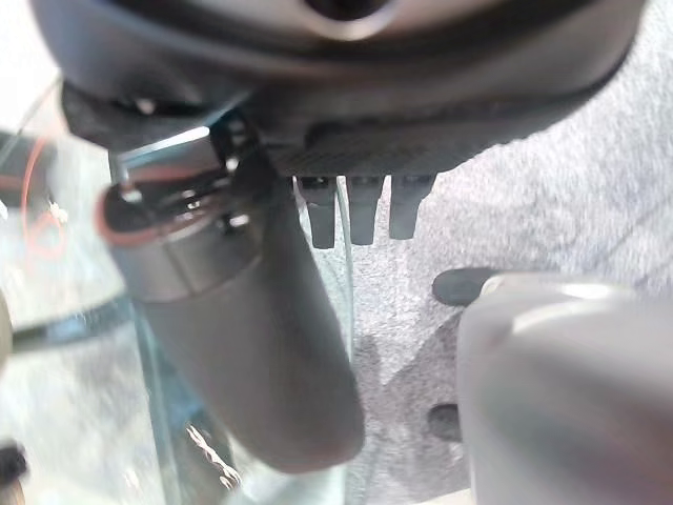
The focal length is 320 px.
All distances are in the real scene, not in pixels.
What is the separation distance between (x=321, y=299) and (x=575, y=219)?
23.66 inches

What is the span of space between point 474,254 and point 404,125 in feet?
1.859

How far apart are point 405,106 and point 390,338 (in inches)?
24.33

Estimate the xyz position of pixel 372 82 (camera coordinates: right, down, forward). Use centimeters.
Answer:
(0.7, -3.2, 5.6)

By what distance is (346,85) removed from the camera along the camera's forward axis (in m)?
0.056

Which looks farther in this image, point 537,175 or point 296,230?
point 537,175

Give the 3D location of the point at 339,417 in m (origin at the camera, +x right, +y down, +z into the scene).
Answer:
(0.001, 0.050, 0.103)

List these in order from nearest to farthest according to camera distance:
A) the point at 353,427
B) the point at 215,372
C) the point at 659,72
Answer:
1. the point at 215,372
2. the point at 353,427
3. the point at 659,72

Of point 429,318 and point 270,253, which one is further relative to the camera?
point 429,318

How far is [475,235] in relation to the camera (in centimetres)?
57.1

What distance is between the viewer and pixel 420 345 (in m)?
0.623

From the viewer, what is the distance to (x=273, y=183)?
6.6cm

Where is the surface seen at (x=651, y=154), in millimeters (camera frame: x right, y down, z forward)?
(496, -171, 491)

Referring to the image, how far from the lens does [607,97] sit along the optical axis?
1.648ft

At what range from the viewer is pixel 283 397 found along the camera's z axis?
84 mm

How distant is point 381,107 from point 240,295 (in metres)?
0.045

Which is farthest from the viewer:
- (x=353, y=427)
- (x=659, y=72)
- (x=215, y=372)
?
(x=659, y=72)

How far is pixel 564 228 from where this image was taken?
53.2 centimetres

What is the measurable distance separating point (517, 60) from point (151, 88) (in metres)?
0.058

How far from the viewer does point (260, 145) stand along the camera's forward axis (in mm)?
63

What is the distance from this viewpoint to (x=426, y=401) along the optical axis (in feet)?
2.057

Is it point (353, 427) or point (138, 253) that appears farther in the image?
point (353, 427)

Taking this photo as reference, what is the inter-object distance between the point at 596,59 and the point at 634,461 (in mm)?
187
